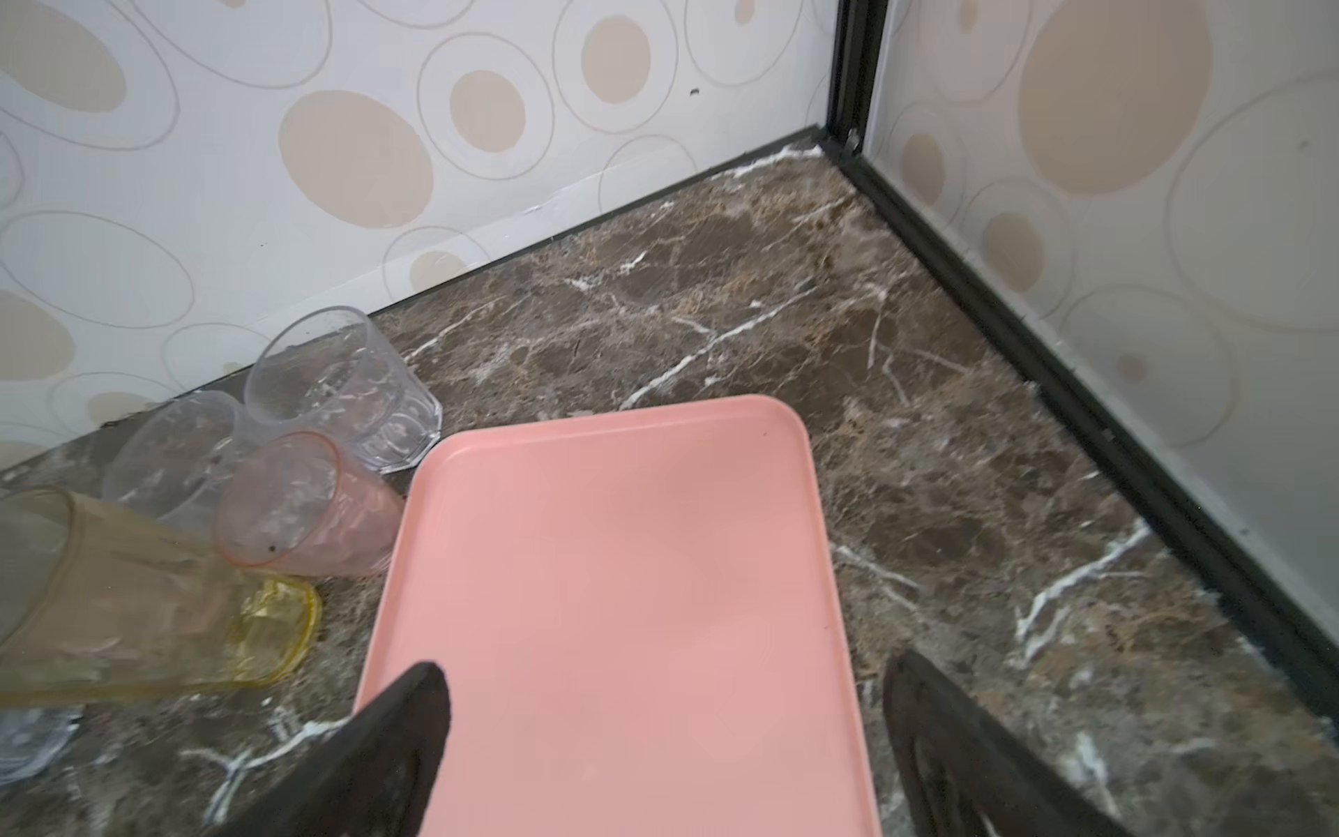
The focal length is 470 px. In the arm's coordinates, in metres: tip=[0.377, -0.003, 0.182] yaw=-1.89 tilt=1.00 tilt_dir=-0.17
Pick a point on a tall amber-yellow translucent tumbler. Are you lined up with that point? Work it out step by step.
Tall amber-yellow translucent tumbler: at (132, 617)
Spot straight below the gripper: (742, 692)
Offset right in the image ≈ -0.288 m
Offset up in the image ≈ 0.033 m
Image right, in the arm's axes = (cos(yaw), sin(yaw)) = (cos(-1.89), sin(-1.89)) = (-0.314, -0.949)
Image up, in the arm's axes = (-sin(yaw), cos(yaw)) = (0.949, -0.314)
Move = offset right × image right + offset up × image up = -0.288 × (-0.314, -0.949) + 0.033 × (0.949, -0.314) = (0.122, 0.263) m
New position = tip + move = (0.377, -0.003) + (0.122, 0.263) = (0.499, 0.260) m
Length of the move = √(0.122² + 0.263²) = 0.290 m
Lined up (within 0.02 m)? 0.290 ≥ 0.02, so no
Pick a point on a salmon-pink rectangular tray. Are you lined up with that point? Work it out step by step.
Salmon-pink rectangular tray: at (611, 585)
Spot straight below the gripper: (742, 692)
Offset right in the image ≈ -0.072 m
Offset up in the image ≈ 0.053 m
Image right, in the arm's axes = (cos(yaw), sin(yaw)) = (cos(-1.89), sin(-1.89)) = (-0.314, -0.949)
Image up, in the arm's axes = (-sin(yaw), cos(yaw)) = (0.949, -0.314)
Move = offset right × image right + offset up × image up = -0.072 × (-0.314, -0.949) + 0.053 × (0.949, -0.314) = (0.073, 0.052) m
New position = tip + move = (0.377, -0.003) + (0.073, 0.052) = (0.450, 0.049) m
Length of the move = √(0.073² + 0.052²) = 0.090 m
Lined up (within 0.02 m)? 0.090 ≥ 0.02, so no
